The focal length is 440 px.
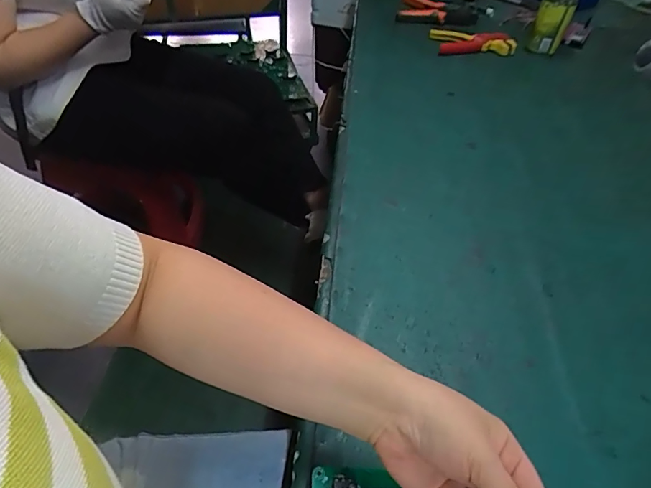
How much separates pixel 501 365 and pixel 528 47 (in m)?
0.72

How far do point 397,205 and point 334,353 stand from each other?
325 mm

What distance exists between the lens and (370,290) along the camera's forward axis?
0.48 m

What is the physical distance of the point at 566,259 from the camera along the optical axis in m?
0.52

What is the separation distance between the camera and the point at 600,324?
0.45 m

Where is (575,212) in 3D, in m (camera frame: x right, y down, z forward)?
(0.324, -0.040, 0.574)

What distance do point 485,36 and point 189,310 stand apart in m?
0.86

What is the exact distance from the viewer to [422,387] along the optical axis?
0.929 ft

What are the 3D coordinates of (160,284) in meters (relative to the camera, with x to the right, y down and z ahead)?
(-0.118, 0.029, 0.316)

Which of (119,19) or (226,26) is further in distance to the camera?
(226,26)

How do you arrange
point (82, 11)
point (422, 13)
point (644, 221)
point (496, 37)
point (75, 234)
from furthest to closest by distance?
point (422, 13) > point (496, 37) > point (82, 11) > point (644, 221) > point (75, 234)

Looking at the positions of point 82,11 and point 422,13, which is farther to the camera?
point 422,13

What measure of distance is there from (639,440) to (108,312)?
0.44m

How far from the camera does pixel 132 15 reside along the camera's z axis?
800 millimetres

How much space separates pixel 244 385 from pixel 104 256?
127mm

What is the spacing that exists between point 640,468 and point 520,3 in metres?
1.06

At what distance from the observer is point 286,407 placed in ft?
1.00

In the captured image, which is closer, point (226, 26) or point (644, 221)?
point (644, 221)

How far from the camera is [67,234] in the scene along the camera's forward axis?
0.25 m

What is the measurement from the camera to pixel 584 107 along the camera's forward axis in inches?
30.08

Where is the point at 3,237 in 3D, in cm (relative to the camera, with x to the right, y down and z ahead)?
(-15.5, -0.3, 21.3)

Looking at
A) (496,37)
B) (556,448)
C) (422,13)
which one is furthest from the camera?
(422,13)

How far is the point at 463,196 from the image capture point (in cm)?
61.3
